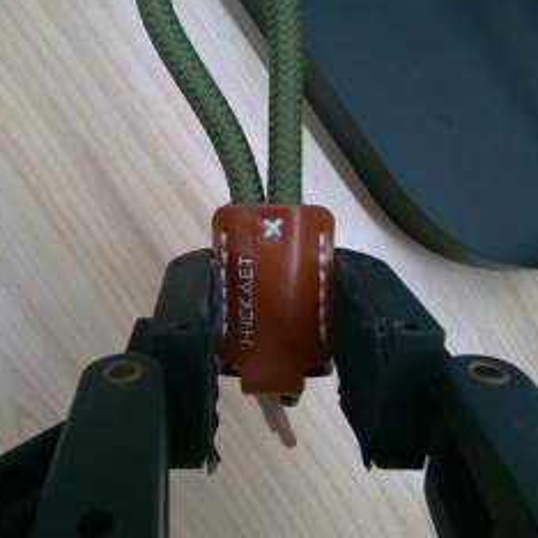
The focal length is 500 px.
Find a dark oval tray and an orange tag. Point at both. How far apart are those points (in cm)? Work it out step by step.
Dark oval tray: pixel (513, 102), depth ≈ 23.2 cm
Orange tag: pixel (270, 237), depth ≈ 9.4 cm
Offset in the image plane ≈ 14.3 cm
Depth offset = 23.2 - 9.4 = 13.8 cm
Total distance = √(offset in the image plane² + depth offset²) = √(14.3² + 13.8²) = 19.9 cm
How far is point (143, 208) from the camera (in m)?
0.223
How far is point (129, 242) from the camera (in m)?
0.222
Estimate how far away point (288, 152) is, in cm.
10.1
